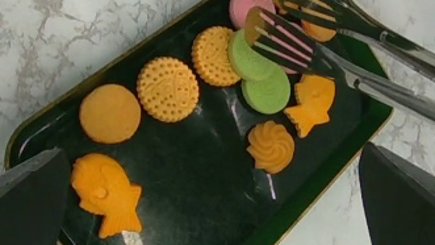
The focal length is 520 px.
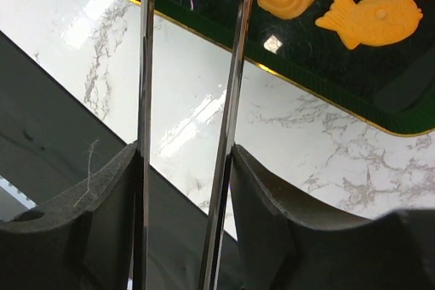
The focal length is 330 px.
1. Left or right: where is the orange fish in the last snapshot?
right
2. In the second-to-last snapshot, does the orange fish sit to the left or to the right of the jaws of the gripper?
left
